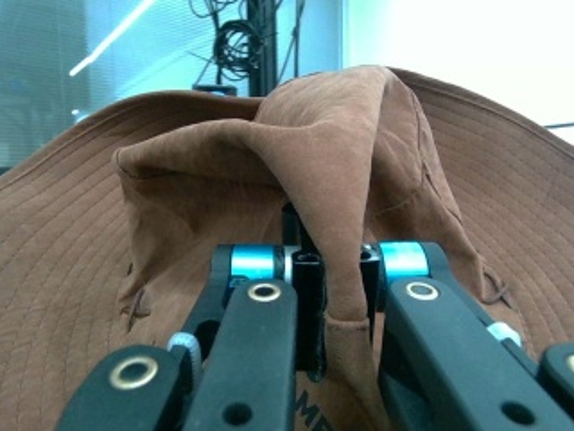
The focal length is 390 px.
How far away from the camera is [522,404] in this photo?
5.0cm

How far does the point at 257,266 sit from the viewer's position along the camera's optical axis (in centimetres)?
8.9

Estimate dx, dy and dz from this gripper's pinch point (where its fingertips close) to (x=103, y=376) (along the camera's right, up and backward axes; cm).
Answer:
(-3.2, -1.4, 5.8)

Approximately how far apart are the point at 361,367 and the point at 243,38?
1.40 metres

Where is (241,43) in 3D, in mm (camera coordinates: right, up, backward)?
(-156, 582, -1316)

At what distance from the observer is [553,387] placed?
56 millimetres

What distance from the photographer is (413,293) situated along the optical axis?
0.07 m

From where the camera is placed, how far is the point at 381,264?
0.291 ft

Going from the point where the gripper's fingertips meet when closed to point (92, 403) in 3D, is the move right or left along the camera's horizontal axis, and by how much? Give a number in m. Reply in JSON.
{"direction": "left", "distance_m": 0.032}

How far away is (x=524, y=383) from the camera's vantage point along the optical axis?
53 millimetres

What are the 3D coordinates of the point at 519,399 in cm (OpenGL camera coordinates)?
(3.0, -2.4, -5.1)

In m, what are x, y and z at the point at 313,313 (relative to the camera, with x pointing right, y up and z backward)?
(0.006, -0.022, -0.089)

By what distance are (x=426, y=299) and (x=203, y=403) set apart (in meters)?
0.04

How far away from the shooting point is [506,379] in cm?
5.4

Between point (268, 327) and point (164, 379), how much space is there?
0.059 feet

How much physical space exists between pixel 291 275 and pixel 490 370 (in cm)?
4.3

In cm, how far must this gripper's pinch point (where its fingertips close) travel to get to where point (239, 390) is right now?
6.3

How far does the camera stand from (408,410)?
7.1cm

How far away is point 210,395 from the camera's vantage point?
2.02 inches

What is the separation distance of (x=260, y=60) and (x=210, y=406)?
1.44m

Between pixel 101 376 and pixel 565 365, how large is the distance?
0.219 feet
